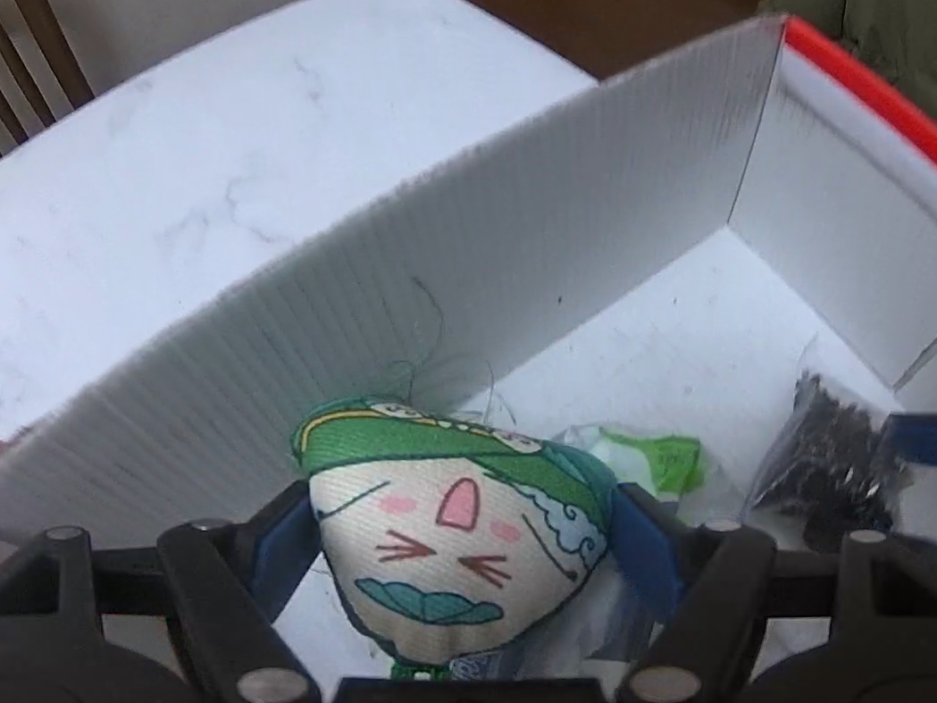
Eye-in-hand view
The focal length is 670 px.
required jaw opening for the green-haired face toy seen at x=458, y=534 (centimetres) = 6.0
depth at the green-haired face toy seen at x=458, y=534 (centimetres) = 12.6
